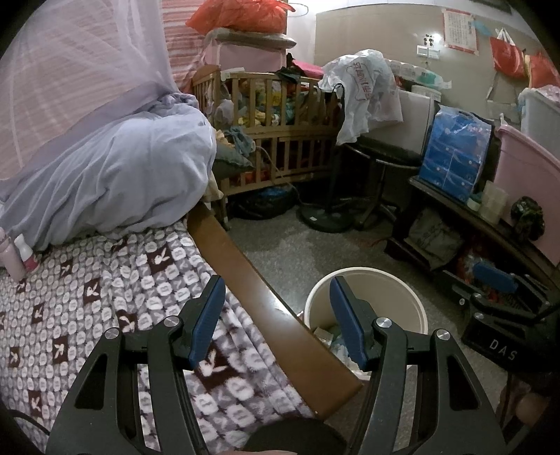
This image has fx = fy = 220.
Q: Which object has the greater depth, the wooden bed rail at 245,276 or the spot at pixel 446,317?
A: The spot at pixel 446,317 is farther.
Q: What's the camera depth reading for the spot at pixel 294,379?
A: Approximately 8.1 inches.
Q: Tell me how far into the scene the spot at pixel 277,69 sits, measured from the camera.
A: Approximately 42.2 inches.
Q: Quick sanity check: the spot at pixel 292,91 more than 75 inches out from the camera? Return a boolean.
A: False
Q: Where along the depth axis is the spot at pixel 462,239, counting from the camera?
A: Maybe 27.8 inches.
Q: The spot at pixel 140,285: more than 5.5 inches from the lens or not? Return a boolean.
A: True
